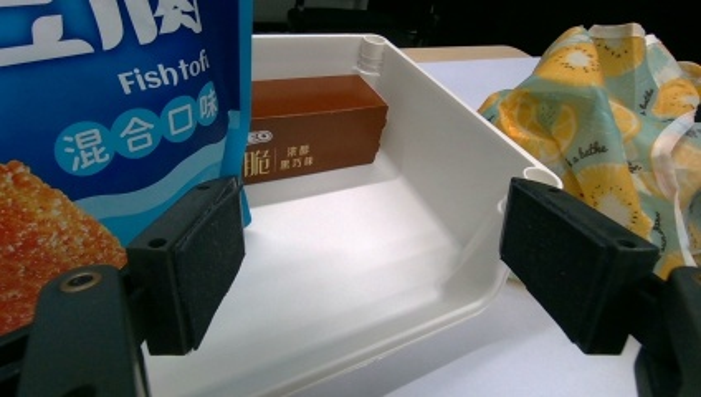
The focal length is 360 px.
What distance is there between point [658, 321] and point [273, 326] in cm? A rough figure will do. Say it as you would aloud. Sixteen centimetres.
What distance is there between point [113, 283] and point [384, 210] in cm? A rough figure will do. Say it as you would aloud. Twenty centimetres.
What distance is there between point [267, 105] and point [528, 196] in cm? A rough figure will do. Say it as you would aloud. Eighteen centimetres.
